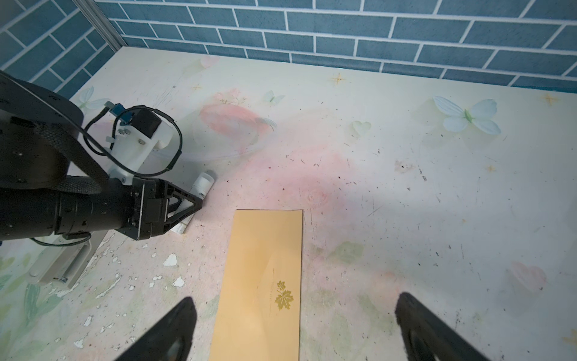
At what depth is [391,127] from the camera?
1.235 ft

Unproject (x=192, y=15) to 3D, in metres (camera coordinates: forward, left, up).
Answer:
(0.500, 0.249, 0.399)

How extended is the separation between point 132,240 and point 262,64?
44.1cm

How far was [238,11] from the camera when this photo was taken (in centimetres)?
45.9

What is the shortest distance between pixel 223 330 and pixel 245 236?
4.52 inches

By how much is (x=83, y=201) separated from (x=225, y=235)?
165mm

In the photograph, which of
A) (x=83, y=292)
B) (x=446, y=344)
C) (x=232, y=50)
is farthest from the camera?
(x=232, y=50)

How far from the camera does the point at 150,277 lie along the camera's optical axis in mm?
302

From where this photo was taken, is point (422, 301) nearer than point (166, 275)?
Yes

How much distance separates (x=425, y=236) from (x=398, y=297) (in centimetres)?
9.0

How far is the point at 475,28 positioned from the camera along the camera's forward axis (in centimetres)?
35.4

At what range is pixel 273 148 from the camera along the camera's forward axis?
38.3 centimetres

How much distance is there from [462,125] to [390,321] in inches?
13.20

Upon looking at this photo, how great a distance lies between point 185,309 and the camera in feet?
0.28

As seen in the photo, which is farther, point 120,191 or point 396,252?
point 396,252

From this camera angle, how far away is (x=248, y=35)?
496 mm

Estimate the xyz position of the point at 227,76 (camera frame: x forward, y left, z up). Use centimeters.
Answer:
(49.0, 15.8, 25.4)

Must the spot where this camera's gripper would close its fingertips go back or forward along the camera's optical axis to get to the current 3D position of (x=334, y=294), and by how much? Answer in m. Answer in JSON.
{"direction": "forward", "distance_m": 0.174}

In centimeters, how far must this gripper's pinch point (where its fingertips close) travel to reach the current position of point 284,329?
19.8

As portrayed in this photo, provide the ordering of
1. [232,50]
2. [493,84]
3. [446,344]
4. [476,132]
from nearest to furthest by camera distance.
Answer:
1. [446,344]
2. [476,132]
3. [493,84]
4. [232,50]

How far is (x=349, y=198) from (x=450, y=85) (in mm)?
314

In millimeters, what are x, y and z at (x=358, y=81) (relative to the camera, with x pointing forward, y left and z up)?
(435, -140, 215)

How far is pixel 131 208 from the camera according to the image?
247mm

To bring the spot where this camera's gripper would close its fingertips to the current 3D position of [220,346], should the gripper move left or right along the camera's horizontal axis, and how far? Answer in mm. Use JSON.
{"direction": "left", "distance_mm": 91}

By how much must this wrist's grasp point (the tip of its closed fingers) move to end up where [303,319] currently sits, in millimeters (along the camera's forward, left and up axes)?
(166, -14, -104)

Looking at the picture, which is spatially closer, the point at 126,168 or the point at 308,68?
the point at 126,168

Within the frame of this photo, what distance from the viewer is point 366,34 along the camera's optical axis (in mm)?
416
